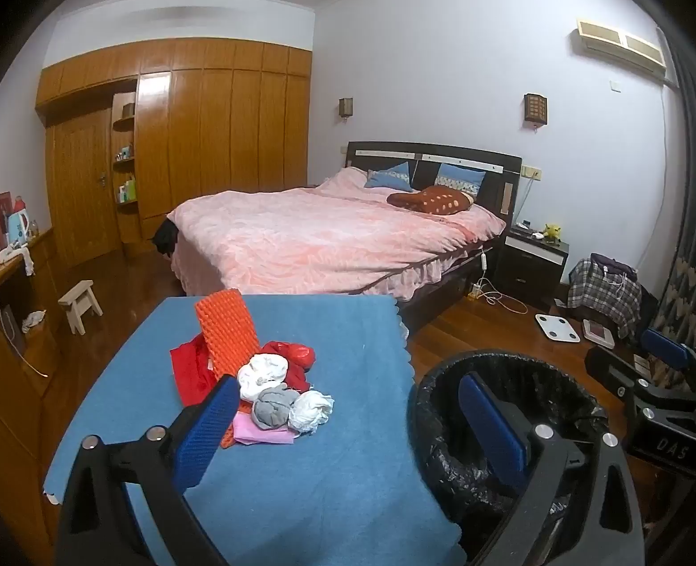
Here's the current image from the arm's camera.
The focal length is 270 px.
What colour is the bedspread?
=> Light pink
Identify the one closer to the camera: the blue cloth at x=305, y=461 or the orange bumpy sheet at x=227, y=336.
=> The blue cloth.
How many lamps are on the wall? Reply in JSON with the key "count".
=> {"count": 2}
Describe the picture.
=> Robot grippers face a blue-covered table holding a pile of crumpled, colourful items, with a black-lined bin beside it and a bed and wooden wardrobe behind.
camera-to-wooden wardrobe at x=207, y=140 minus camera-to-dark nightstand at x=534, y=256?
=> 0.70 metres.
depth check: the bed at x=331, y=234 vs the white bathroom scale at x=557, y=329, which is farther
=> The white bathroom scale.
